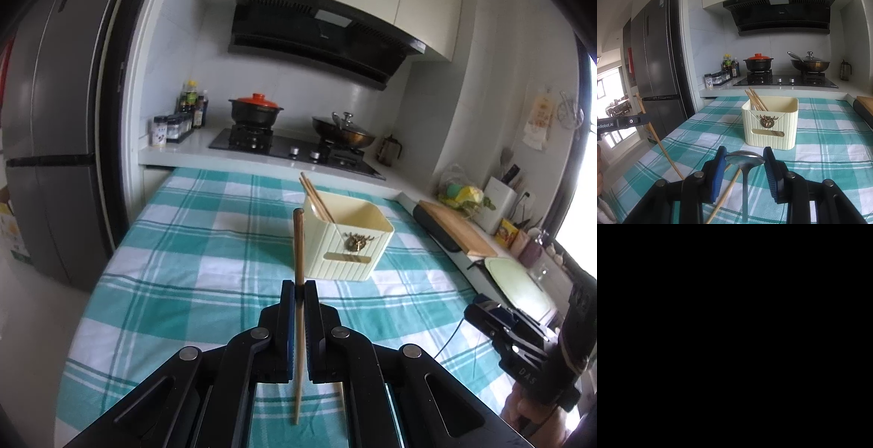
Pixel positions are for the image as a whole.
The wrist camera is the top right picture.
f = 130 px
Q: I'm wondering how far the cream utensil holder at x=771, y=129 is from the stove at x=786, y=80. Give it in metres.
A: 0.691m
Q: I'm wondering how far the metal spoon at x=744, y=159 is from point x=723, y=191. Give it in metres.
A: 0.218m
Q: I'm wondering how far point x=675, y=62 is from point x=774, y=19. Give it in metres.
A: 0.897m
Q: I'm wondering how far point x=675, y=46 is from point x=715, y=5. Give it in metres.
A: 0.501m
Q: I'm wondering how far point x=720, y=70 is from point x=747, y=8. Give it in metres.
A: 0.673m
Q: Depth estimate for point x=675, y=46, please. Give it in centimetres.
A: 80.9cm
